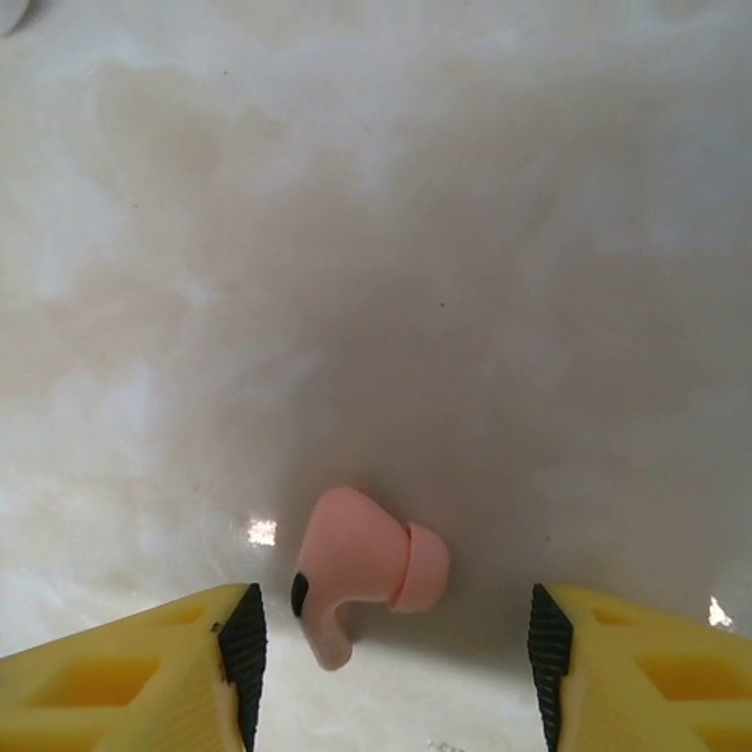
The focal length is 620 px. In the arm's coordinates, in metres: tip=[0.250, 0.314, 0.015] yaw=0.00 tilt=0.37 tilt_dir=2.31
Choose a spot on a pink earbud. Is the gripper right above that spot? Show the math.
Pink earbud: pixel (361, 583)
Spot straight below the gripper: (399, 615)
Error right in the image ≈ -0.005 m
Error up in the image ≈ 0.006 m
Image right, in the arm's axes = (cos(yaw), sin(yaw)) = (cos(0.00), sin(0.00)) = (1.000, 0.000)
Image up, in the arm's axes = (-sin(yaw), cos(yaw)) = (0.000, 1.000)
Move = error right × image right + error up × image up = -0.005 × (1.000, 0.000) + 0.006 × (0.000, 1.000) = (-0.005, 0.006) m
New position = tip + move = (0.250, 0.314) + (-0.005, 0.006) = (0.245, 0.320) m
Distance to move = √((-0.005)² + 0.006²) = 0.008 m
Lined up (within 0.02 m)? 0.008 < 0.02, so yes
